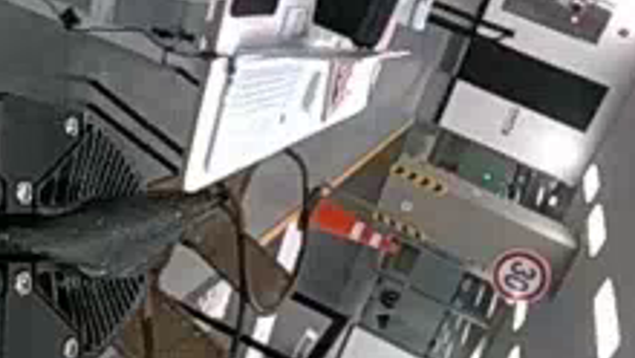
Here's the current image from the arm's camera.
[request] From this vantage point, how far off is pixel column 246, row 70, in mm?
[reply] Roughly 1167 mm from the viewpoint.
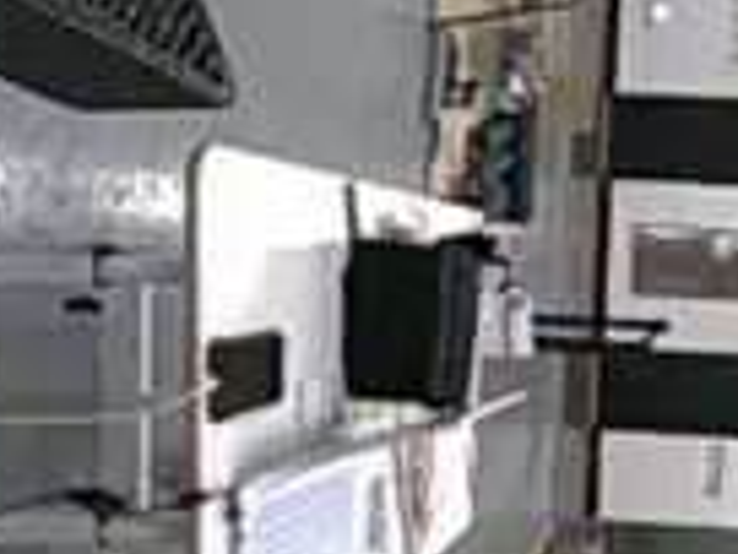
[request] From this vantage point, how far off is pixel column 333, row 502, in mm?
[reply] Roughly 1471 mm from the viewpoint.
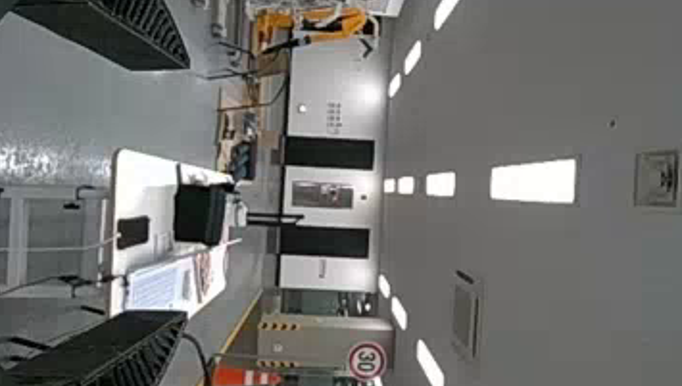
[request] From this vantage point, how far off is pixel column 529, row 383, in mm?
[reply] Roughly 2829 mm from the viewpoint.
